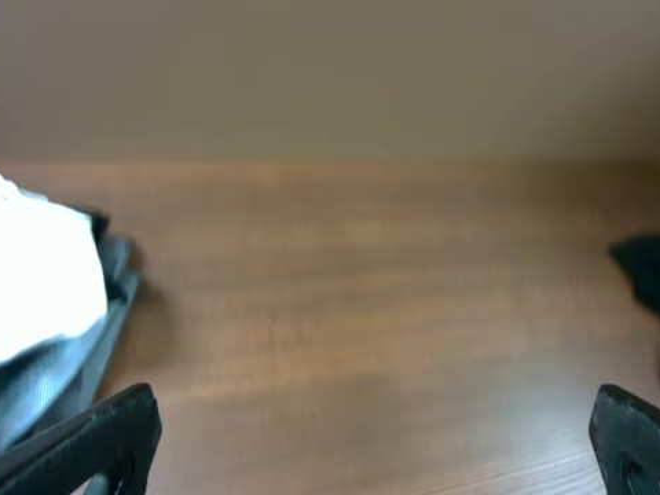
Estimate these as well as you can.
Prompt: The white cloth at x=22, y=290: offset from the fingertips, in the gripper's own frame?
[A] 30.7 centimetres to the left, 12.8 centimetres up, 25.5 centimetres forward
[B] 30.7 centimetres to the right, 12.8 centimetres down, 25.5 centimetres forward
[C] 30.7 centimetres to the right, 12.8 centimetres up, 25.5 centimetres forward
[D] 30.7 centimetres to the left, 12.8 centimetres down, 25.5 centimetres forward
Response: D

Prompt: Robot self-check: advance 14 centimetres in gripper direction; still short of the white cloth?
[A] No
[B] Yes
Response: B

